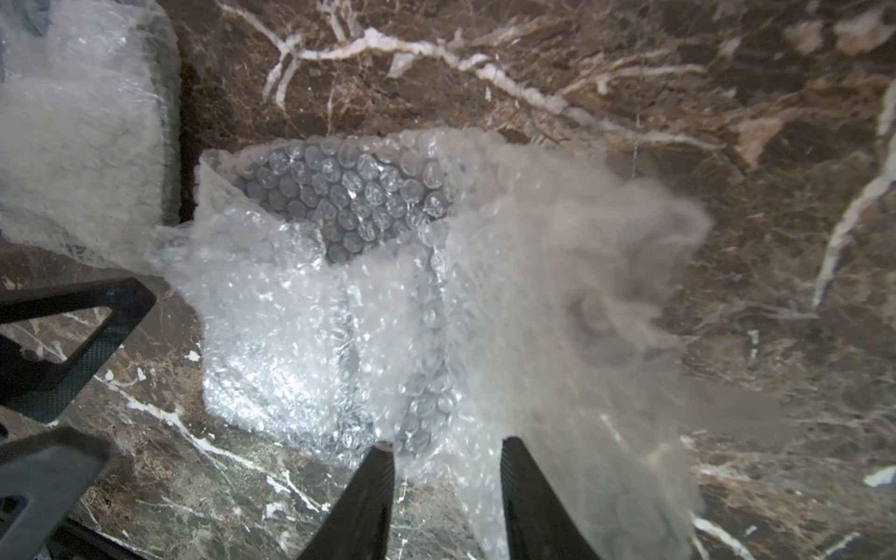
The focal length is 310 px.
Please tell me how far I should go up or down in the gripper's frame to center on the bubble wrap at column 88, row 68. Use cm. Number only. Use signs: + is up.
10.4
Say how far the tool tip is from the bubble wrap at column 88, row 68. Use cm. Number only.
22.5
